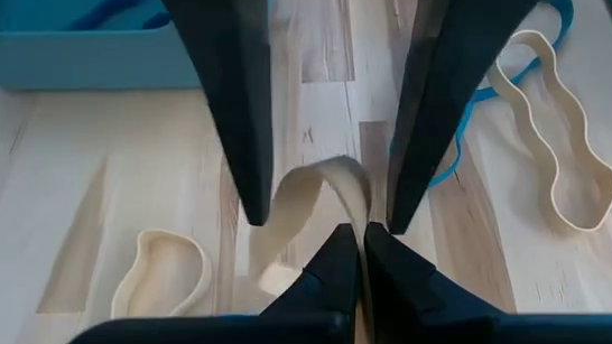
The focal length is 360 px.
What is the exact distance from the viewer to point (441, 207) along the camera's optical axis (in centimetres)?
24.2

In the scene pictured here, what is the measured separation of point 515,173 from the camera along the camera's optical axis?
247 millimetres

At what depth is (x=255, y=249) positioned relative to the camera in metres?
0.242

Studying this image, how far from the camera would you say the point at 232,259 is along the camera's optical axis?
0.789 ft

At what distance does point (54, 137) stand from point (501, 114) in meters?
0.347

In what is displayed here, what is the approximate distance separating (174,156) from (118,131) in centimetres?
5.4

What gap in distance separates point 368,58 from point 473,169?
0.126 m

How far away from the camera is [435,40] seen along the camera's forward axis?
7.7 centimetres

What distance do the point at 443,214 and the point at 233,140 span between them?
0.619 ft

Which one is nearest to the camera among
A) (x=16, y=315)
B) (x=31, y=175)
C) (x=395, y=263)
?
(x=395, y=263)

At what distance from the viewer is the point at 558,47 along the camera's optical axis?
290mm

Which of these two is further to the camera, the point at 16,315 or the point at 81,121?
the point at 81,121

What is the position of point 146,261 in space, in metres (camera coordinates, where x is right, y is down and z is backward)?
(-0.103, 0.058, -0.241)

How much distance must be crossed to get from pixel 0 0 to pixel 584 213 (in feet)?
1.670

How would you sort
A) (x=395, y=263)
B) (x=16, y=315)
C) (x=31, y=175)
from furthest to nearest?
(x=31, y=175) > (x=16, y=315) > (x=395, y=263)

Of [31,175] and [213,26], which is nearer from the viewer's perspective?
[213,26]

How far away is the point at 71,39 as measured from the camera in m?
0.239

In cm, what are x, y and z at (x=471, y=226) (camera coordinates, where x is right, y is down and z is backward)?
(11.0, 3.7, -23.5)

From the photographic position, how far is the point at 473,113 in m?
0.271

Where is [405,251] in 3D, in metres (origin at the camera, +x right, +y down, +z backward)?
(0.023, 0.018, -0.083)

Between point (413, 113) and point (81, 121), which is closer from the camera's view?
point (413, 113)

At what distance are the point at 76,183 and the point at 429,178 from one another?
27.2 centimetres

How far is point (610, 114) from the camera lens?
10.24 inches
